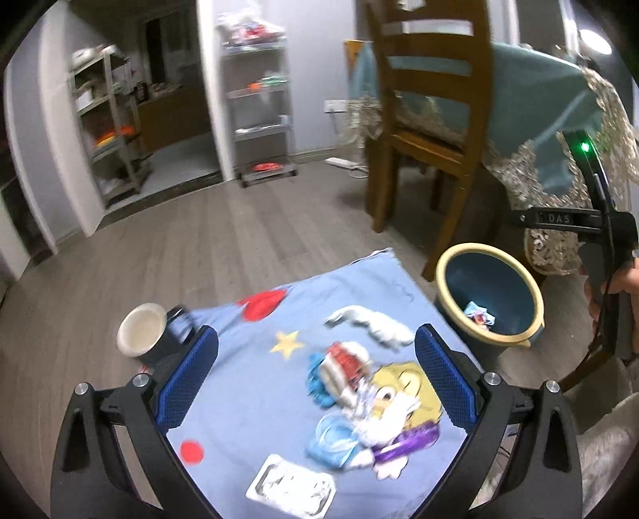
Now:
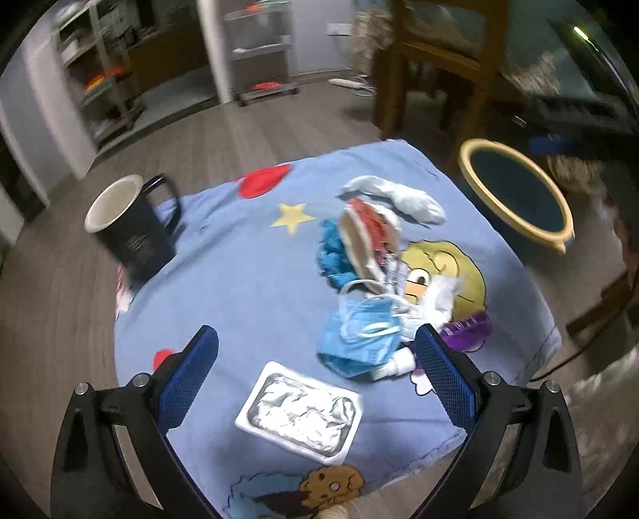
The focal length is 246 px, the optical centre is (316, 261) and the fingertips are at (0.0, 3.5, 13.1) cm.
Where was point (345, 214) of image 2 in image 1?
[324, 364]
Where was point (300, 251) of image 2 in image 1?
[293, 375]
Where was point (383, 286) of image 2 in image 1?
[355, 405]
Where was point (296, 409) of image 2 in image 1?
[289, 486]
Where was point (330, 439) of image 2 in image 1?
[312, 505]
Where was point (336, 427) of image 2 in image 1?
[317, 498]
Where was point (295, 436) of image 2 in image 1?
[288, 503]
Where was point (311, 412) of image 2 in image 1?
[300, 488]
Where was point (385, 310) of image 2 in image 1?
[350, 431]
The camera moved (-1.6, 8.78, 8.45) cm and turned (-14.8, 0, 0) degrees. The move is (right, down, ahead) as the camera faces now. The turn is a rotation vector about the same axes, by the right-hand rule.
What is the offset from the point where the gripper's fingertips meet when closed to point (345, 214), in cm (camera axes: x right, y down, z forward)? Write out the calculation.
Same point in image 1: (324, 364)
Lens distortion: too large to triangulate
Depth by eye ≈ 20.4 cm
Right of the camera = (x - centre x) × depth / focal length = (345 - 316) × 20.4 / 246 = 2.4 cm
Down from the camera = (y - centre y) × depth / focal length = (214 - 261) × 20.4 / 246 = -3.9 cm
From the fingertips = (right, down, depth) - fingertips = (2.4, -3.9, 20.4) - (0.0, 3.5, 13.1) = (2.4, -7.4, 7.3) cm
Between the fingers? no
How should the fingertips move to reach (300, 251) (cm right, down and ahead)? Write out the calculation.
Same point in image 1: (293, 375)
Lens distortion: too large to triangulate
Depth by eye ≈ 28.3 cm
Right of the camera = (x - centre x) × depth / focal length = (300 - 316) × 28.3 / 246 = -1.8 cm
Down from the camera = (y - centre y) × depth / focal length = (251 - 261) × 28.3 / 246 = -1.2 cm
From the fingertips = (right, down, depth) - fingertips = (-1.8, -1.2, 28.3) - (0.0, 3.5, 13.1) = (-1.8, -4.7, 15.2) cm
Between the fingers? no
